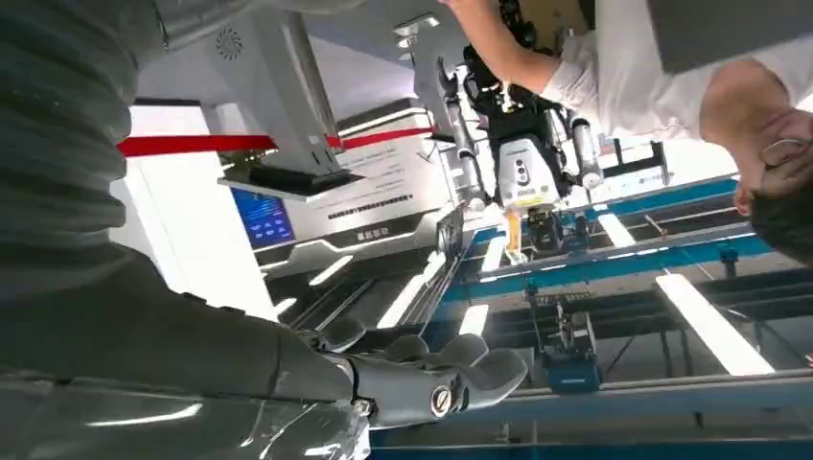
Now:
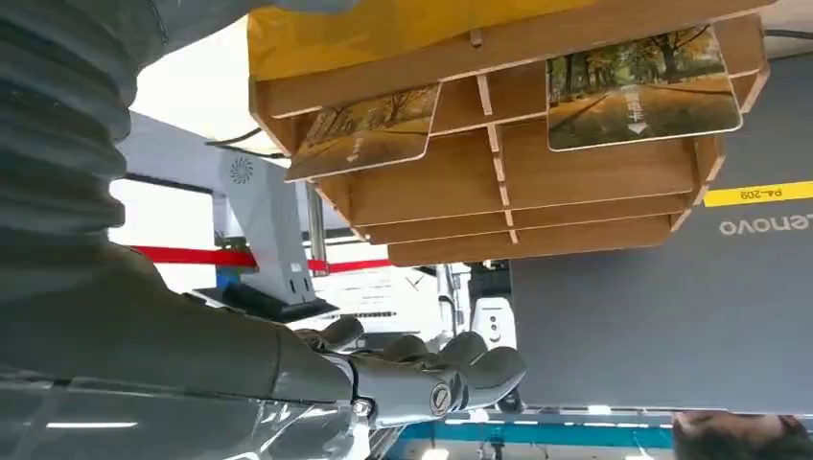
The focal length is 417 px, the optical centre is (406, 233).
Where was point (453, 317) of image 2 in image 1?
[477, 172]
